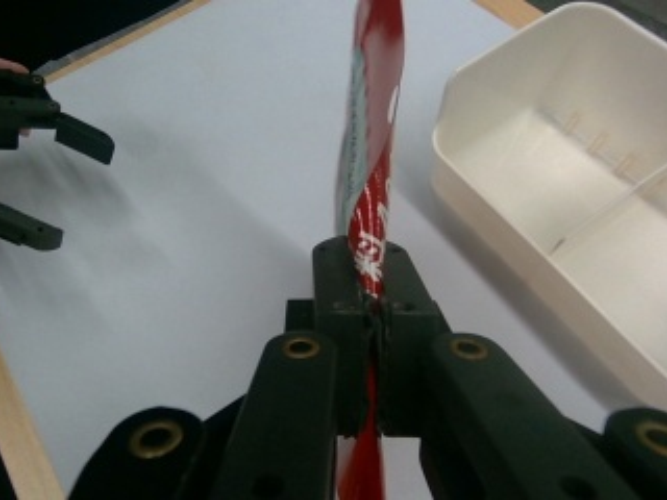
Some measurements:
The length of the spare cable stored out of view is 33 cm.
1. Next, the distance between pixel x=121, y=236 and the packet seen at x=369, y=198. Answer in a sentence.
In the real scene, pixel x=121, y=236 and the packet seen at x=369, y=198 are separated by 29.8 centimetres, point to point.
2. How far is the packet seen at x=369, y=198 from me, looking through this camera? Answer in a sentence.
In this image, the depth of the packet seen at x=369, y=198 is roughly 9.3 centimetres.
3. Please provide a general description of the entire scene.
A dark gripper in the foreground holds a thin, shiny red wrapper with white markings upright above a pale, wood-edged work surface. An off-white container stands to the right, and part of another dark gripper is visible on the left.
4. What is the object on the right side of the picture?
An open plastic bin or tray
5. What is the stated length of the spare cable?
The spare cable is stated to be 33 cm long.
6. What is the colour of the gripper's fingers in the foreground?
Black or very dark green
